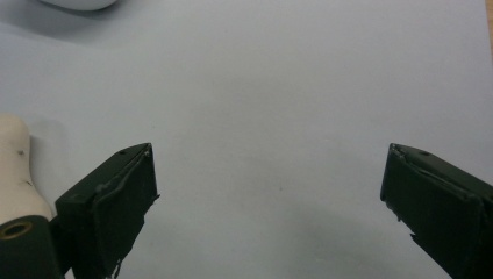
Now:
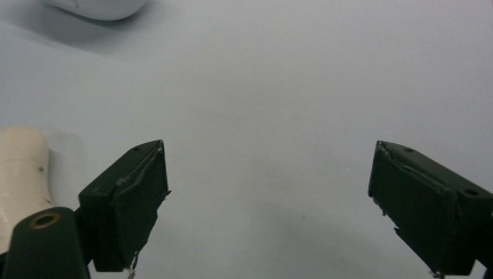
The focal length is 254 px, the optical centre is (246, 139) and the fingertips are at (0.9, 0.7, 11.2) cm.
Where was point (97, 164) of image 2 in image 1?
[79, 148]
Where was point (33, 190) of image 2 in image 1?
[11, 171]
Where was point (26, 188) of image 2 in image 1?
[3, 169]
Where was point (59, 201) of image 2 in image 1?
[43, 185]
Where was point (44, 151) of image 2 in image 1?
[25, 137]
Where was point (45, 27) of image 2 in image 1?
[28, 20]
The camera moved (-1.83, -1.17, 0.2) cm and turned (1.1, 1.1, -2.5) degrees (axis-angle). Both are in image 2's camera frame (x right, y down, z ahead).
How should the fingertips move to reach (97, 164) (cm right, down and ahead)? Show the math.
In image 1: (79, 148)
Lens distortion: small
With the camera's turn undone = (79, 148) rotated by (-1.1, -1.1, 2.5) degrees = (71, 146)
Shift in x = 71 - 97 = -26 px
Pixels from centre = 71 - 246 = -175 px
Depth = (focal length * move right - pixels from centre * move ahead) / shift = (254 * (-1.83) - (-175) * 0.2) / (-26) = (-464.82 - (-35)) / (-26) = -429.82 / (-26) = 16.5 cm
Right of the camera = (x - centre x) * depth / focal length = (97 - 246) * 16.5 / 254 = -9.7 cm
Down from the camera = (y - centre y) * depth / focal length = (164 - 139) * 16.5 / 254 = 1.6 cm
Offset = (right, down, depth) - fingertips = (-9.7, 1.6, 16.5) - (0.9, 0.7, 11.2) = (-10.6, 0.9, 5.3) cm
If I closed now, would that point be between the fingertips? no
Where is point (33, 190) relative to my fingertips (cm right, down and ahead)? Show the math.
In image 1: (11, 171)
Lens distortion: small
With the camera's turn undone = (11, 171) rotated by (-1.1, -1.1, 2.5) degrees = (0, 166)
Shift in x = 0 - 33 = -33 px
Pixels from centre = 0 - 246 = -246 px
Depth = (focal length * move right - pixels from centre * move ahead) / shift = (254 * (-1.83) - (-246) * 0.2) / (-33) = (-464.82 - (-49.2)) / (-33) = -415.62 / (-33) = 12.6 cm
Right of the camera ≈ -10.7 cm
Down from the camera ≈ 2.6 cm
Offset = (right, down, depth) - fingertips = (-10.7, 2.6, 12.6) - (0.9, 0.7, 11.2) = (-11.6, 1.9, 1.4) cm
If I closed now, would that point be between the fingertips? no
